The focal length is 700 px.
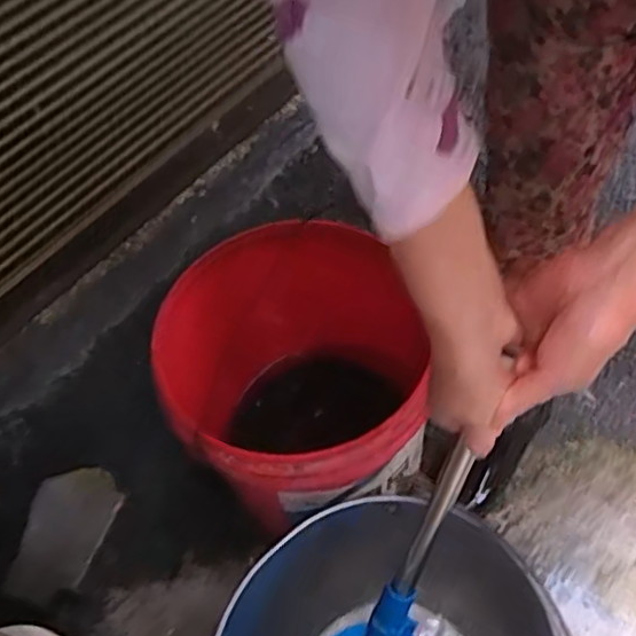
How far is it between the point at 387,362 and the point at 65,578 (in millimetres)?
522

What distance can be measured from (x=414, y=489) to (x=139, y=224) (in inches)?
33.08

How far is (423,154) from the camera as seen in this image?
1.305 ft

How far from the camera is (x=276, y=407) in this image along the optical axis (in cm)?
102.2

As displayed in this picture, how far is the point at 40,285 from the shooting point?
126.7 cm

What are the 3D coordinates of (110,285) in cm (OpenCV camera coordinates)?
(-36.0, -5.6, 128.7)

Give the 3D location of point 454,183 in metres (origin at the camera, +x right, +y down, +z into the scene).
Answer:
(0.082, -0.080, 0.413)

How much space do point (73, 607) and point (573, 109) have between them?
34.67 inches

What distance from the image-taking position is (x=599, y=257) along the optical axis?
398 millimetres

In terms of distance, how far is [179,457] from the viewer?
1072 mm

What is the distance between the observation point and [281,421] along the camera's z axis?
1016 millimetres

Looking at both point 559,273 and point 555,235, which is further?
point 555,235

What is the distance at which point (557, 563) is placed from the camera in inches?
37.13

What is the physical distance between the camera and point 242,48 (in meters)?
1.402

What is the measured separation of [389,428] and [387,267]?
1.463 feet

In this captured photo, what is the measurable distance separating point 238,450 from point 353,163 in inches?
15.09

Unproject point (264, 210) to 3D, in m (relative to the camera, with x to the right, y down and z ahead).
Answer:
(-0.097, -0.205, 1.360)

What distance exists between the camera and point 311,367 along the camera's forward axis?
1.050 meters

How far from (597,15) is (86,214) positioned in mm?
977
